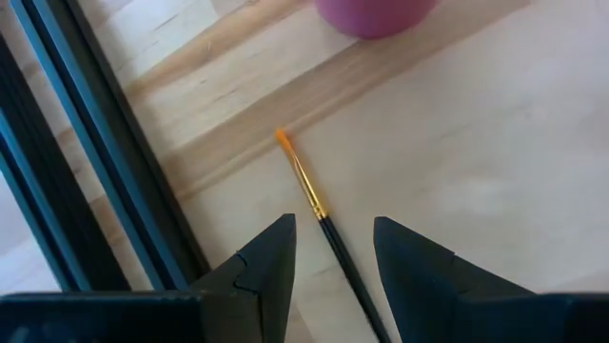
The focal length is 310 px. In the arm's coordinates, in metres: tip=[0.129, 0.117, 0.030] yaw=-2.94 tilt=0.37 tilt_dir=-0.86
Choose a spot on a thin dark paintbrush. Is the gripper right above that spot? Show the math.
Thin dark paintbrush: at (345, 261)
Going straight down, the gripper lands at: (342, 213)
Offset right in the image ≈ 0.001 m
Offset up in the image ≈ -0.023 m
Image right, in the arm's axes = (cos(yaw), sin(yaw)) = (cos(-2.94), sin(-2.94)) = (-0.980, -0.200)
Image up, in the arm's axes = (-sin(yaw), cos(yaw)) = (0.200, -0.980)
Move = offset right × image right + offset up × image up = 0.001 × (-0.980, -0.200) + (-0.023) × (0.200, -0.980) = (-0.006, 0.022) m
New position = tip + move = (0.129, 0.117) + (-0.006, 0.022) = (0.123, 0.139) m
Length of the move = √((-0.006)² + 0.022²) = 0.023 m
Lined up (within 0.02 m)? 0.023 ≥ 0.02, so no
